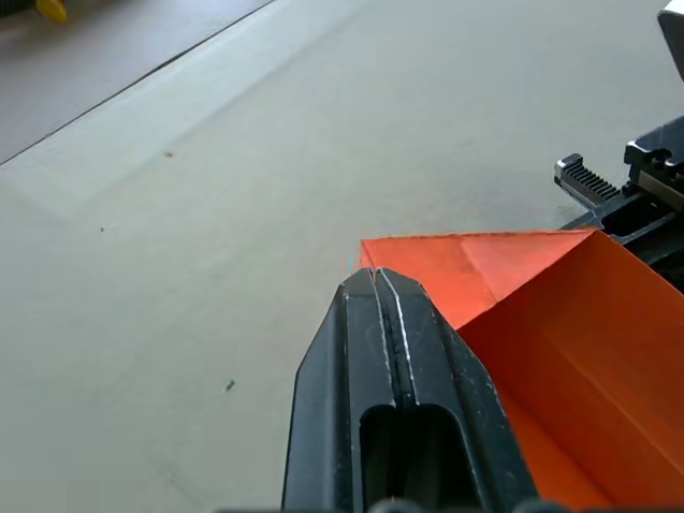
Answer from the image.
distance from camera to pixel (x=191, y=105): 235 millimeters.
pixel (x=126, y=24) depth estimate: 278 millimeters.
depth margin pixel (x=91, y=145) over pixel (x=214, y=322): 51 millimeters.
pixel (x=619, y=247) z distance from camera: 113 millimeters.
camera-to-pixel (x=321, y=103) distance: 243 millimeters.
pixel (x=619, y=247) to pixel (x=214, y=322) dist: 136 millimeters.
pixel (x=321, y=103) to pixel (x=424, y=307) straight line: 197 millimeters.
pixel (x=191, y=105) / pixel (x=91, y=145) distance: 56 millimeters.
